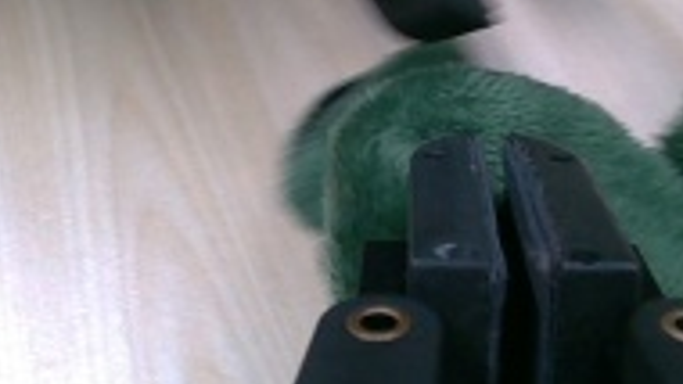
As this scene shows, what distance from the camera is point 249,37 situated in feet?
0.748

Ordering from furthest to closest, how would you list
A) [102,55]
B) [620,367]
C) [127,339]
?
[102,55], [127,339], [620,367]

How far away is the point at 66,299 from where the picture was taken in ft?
0.634

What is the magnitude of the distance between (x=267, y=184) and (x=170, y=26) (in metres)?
0.064

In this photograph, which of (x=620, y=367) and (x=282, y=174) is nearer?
(x=620, y=367)

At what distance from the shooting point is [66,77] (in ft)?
0.743

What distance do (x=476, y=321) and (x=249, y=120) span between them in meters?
0.149

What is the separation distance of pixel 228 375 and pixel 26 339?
48 millimetres

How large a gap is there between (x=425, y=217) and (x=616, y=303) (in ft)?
0.068

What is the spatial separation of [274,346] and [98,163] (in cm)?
7.1

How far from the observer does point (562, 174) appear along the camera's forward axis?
0.088 meters

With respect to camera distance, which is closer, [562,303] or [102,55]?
[562,303]

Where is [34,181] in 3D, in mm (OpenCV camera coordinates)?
(-79, -3, 210)

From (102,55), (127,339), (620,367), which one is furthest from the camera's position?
(102,55)

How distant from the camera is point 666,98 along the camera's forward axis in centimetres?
20.4

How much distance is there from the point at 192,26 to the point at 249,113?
3.7 cm

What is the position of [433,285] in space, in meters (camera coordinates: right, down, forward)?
(0.009, 0.008, 0.072)

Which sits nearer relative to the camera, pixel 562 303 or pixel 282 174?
pixel 562 303

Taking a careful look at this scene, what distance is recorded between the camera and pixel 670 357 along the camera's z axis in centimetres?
6.0

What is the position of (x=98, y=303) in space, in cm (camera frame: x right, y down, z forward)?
(-5.6, 2.6, 19.2)

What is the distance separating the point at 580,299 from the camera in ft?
0.230

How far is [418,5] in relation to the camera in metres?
0.149

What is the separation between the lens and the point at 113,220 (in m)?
0.202
